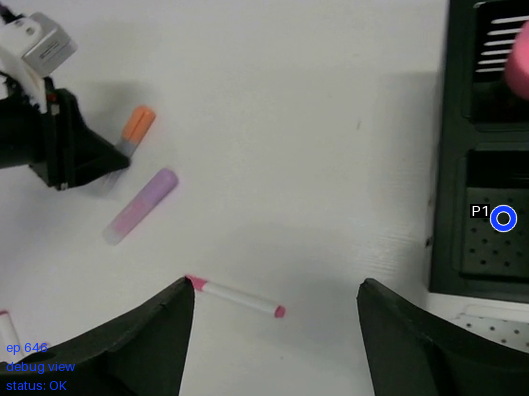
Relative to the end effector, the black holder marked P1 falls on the right.
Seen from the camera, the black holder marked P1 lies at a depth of 12 inches.
